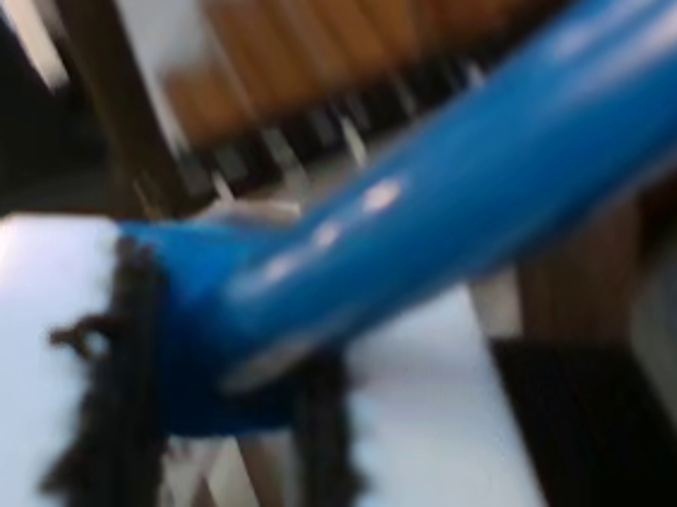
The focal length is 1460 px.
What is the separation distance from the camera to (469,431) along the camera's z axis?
0.085 metres

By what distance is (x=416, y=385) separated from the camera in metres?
0.089

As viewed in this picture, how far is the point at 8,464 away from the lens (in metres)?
0.080

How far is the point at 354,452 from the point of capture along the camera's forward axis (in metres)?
0.083

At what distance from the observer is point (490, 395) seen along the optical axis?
89mm

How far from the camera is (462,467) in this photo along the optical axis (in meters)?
0.082

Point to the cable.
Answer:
(608, 92)
